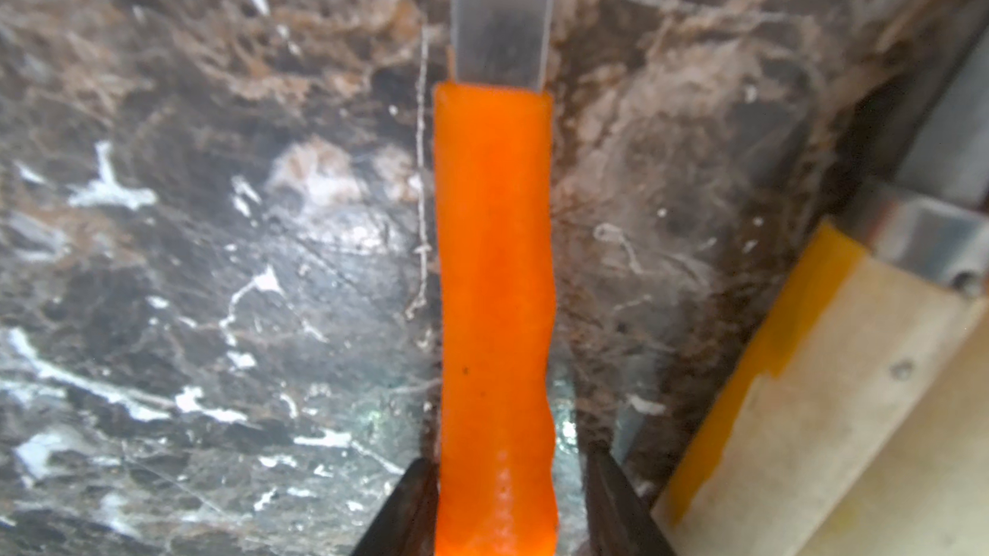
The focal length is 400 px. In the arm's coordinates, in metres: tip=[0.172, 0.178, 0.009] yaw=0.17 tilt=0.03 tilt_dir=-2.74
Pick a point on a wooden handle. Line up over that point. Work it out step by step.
Wooden handle: pixel (839, 420)
Where the gripper would land: (515, 469)
Gap right in the image ≈ 0.047 m
Gap up in the image ≈ 0.043 m
Image right, in the arm's axes = (cos(yaw), sin(yaw)) = (cos(0.17), sin(0.17)) = (0.986, 0.169)
Image up, in the arm's axes = (-sin(yaw), cos(yaw)) = (-0.169, 0.986)
Move = gap right · image right + gap up · image up = 0.047 · (0.986, 0.169) + 0.043 · (-0.169, 0.986) = (0.039, 0.050) m
Target = tip + move = (0.172, 0.178) + (0.039, 0.050) = (0.211, 0.228) m
Length of the move = √(0.039² + 0.050²) = 0.063 m
Lined up before moving (within 0.02 m)? 0.063 ≥ 0.02, so no
